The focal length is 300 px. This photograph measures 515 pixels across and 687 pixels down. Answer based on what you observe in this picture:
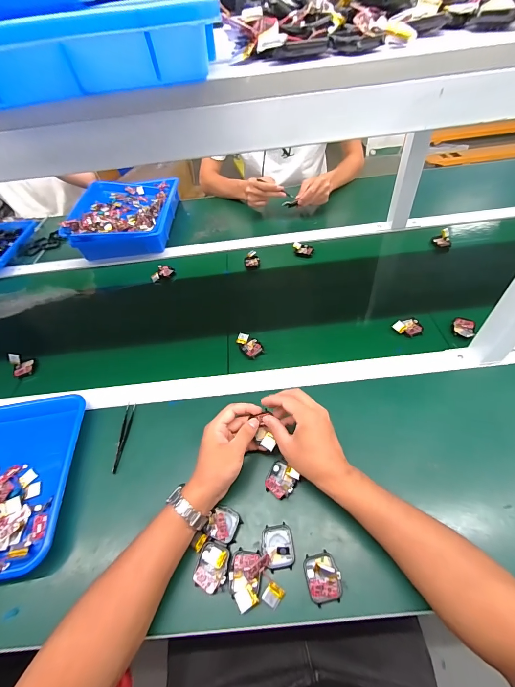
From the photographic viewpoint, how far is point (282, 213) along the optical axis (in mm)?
988

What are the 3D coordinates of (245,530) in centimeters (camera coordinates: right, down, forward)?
(-1.5, 24.5, 40.8)

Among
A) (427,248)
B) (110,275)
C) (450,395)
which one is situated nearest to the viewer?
(450,395)

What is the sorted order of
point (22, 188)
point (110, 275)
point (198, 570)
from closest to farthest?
point (198, 570) < point (110, 275) < point (22, 188)

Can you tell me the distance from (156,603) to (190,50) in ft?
1.713

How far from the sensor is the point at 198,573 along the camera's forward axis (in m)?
0.376

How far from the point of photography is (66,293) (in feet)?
4.041

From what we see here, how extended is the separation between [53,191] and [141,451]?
3.649 ft

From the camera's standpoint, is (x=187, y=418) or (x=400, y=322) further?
(x=400, y=322)

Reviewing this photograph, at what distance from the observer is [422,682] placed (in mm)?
443

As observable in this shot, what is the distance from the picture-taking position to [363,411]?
0.554 metres

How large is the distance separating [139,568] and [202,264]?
2.011 ft

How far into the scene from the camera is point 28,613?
1.275 feet

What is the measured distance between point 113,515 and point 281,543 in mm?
233

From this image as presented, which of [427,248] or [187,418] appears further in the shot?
[427,248]

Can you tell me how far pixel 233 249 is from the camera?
2.597ft

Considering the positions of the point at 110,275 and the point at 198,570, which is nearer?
the point at 198,570

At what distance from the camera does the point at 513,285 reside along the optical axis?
1.352 feet

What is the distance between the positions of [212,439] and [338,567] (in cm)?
21.5

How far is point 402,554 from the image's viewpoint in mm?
327

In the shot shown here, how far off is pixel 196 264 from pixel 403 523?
26.02 inches

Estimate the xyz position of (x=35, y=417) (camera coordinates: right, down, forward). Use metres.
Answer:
(-0.367, 0.121, 0.521)

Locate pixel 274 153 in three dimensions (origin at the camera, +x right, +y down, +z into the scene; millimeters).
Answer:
(53, -599, 937)
